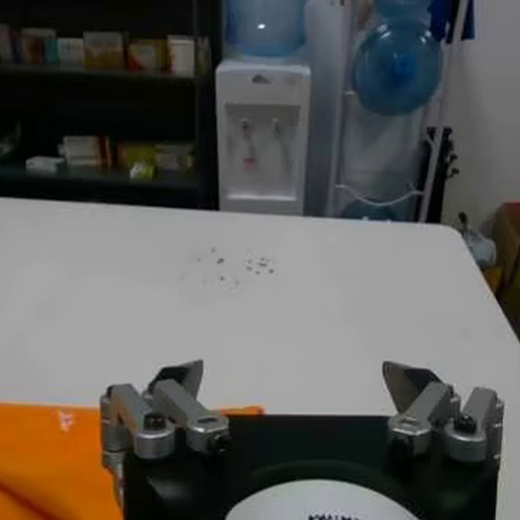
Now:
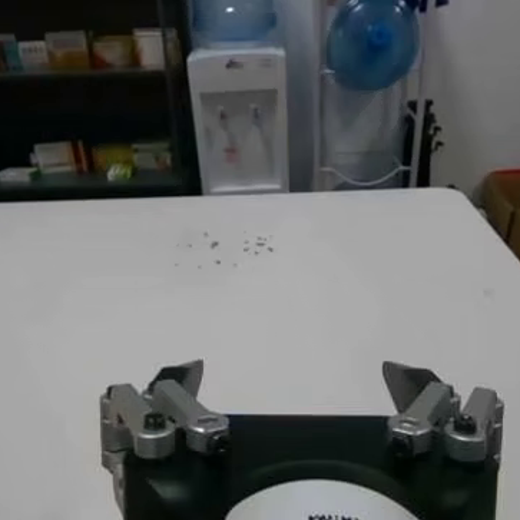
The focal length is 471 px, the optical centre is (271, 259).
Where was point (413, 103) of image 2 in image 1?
[431, 130]
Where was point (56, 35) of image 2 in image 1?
[94, 34]
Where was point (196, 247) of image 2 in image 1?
[204, 261]
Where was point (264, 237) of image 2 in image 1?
[267, 258]
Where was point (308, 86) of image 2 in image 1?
[332, 104]
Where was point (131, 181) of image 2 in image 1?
[152, 180]
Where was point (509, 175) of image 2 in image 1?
out of view
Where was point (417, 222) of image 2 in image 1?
[411, 258]
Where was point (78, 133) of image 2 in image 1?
[106, 129]
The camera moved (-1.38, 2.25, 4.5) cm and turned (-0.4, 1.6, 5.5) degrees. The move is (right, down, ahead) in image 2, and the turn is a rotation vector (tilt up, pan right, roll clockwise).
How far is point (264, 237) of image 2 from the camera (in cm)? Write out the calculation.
In image 1: (267, 258)
Lens distortion: small
With the camera's turn undone = (267, 258) rotated by (0.4, -1.6, -5.5) degrees = (254, 256)
Shift in y = 256 − 237 = 19 px
Pixels from centre = 256 − 259 = -3 px
Depth = (focal length × move down − pixels from centre × move ahead) / shift = (471 × 2.25 − (-3) × 4.5) / 19 = (1059.75 − (-13.5)) / 19 = 1073.25 / 19 = 56.5 cm
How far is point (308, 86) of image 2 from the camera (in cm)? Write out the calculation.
In image 1: (332, 104)
Lens distortion: small
With the camera's turn undone = (332, 104) rotated by (0.4, -1.6, -5.5) degrees = (304, 96)
Shift in y = 96 − 86 = 10 px
Pixels from centre = 96 − 259 = -163 px
Depth = (focal length × move down − pixels from centre × move ahead) / shift = (471 × 2.25 − (-163) × 4.5) / 10 = (1059.75 − (-733.5)) / 10 = 1793.25 / 10 = 179.3 cm
